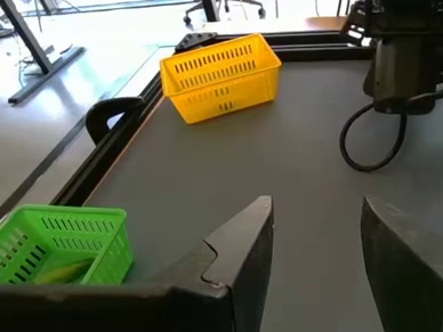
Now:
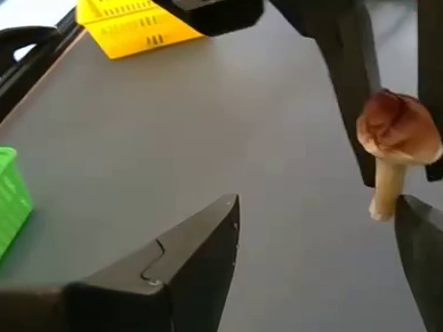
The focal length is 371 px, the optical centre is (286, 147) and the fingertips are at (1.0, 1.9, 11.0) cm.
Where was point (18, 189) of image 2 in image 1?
[125, 244]
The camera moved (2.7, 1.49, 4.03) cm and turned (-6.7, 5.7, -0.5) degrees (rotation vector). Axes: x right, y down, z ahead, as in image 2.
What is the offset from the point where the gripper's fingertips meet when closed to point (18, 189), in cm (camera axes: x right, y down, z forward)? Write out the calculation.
Match in image 1: (125, 244)
Lens distortion: small
Corrected for the turn = (125, 244) rotated by (6.7, -5.7, 0.5) degrees = (83, 201)
Parallax in x = 83 - 18 = 65 px
Pixels from centre = 83 - 286 = -203 px
Depth = (focal length * move right - pixels from centre * move ahead) / parallax = (371 * 2.7 - (-203) * 4.03) / 65 = (1001.7 - (-818.09)) / 65 = 1819.79 / 65 = 28.0 cm
Right of the camera ~ -20.5 cm
Down from the camera ~ 3.2 cm
Offset = (right, down, depth) - fingertips = (-20.5, 3.2, 28.0) - (1.0, 1.9, 11.0) = (-21.5, 1.3, 17.0) cm
Between the fingers? no
